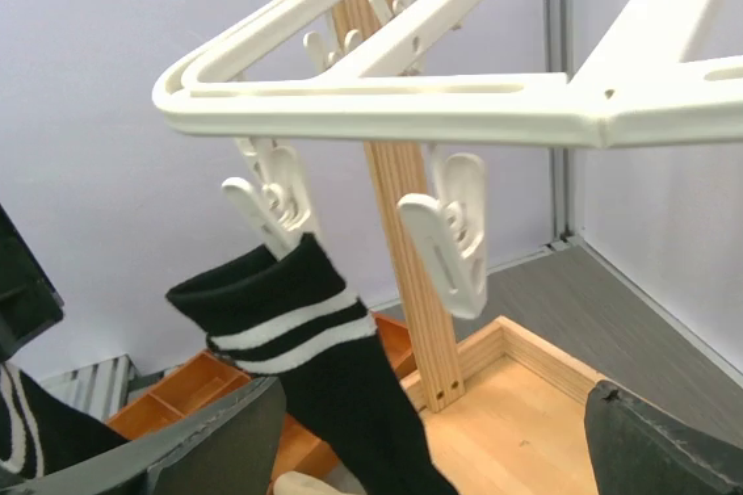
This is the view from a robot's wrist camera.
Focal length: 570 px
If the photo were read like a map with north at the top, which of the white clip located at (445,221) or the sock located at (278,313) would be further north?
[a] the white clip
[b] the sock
[a]
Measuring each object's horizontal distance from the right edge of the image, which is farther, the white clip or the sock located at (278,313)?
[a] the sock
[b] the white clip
[a]
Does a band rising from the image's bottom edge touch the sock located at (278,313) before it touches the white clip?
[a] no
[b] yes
[b]
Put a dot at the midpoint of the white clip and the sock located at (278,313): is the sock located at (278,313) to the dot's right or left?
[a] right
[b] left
[b]
